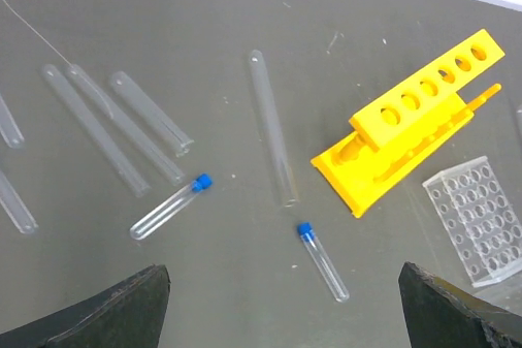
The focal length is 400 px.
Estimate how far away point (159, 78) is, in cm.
40.5
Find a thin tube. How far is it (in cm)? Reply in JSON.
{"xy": [287, 191], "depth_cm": 41.2}
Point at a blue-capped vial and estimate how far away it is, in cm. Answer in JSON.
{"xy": [163, 212], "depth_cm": 36.4}
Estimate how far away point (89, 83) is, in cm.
38.0
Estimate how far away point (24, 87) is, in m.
0.360
